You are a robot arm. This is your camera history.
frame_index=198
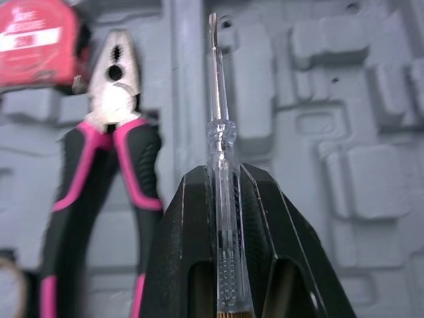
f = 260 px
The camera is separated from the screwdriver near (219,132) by 11.1 cm.
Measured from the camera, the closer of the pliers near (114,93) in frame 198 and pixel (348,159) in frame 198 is pixel (348,159) in frame 198.
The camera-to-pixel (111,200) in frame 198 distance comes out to 12.8 cm.
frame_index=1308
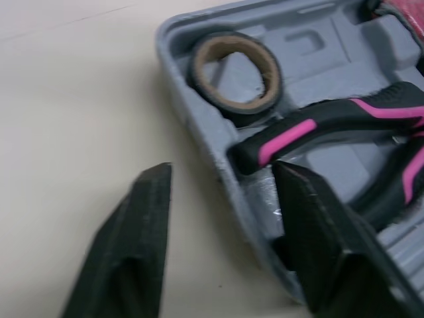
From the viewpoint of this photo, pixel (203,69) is 10.8 cm away.
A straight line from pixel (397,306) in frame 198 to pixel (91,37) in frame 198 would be 19.9 cm long.
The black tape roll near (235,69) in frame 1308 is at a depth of 11.0 cm.
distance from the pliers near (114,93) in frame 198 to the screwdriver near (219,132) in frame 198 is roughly 6.2 cm
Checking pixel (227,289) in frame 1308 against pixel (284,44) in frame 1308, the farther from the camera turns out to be pixel (284,44) in frame 1308.
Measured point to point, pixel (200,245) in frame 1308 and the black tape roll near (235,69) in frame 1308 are 7.3 cm apart.
